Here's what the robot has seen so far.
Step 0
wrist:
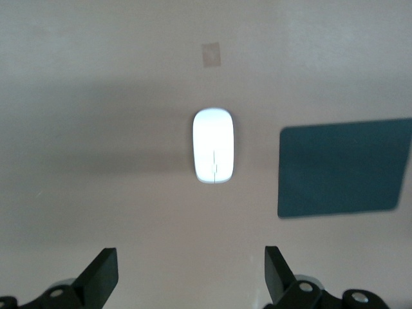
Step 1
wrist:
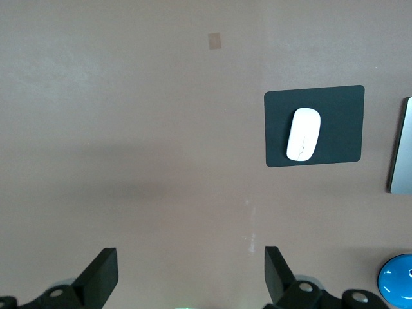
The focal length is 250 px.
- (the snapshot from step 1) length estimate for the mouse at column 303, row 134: 113 mm
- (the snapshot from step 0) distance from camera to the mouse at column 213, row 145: 367 mm
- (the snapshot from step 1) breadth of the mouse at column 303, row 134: 58 mm
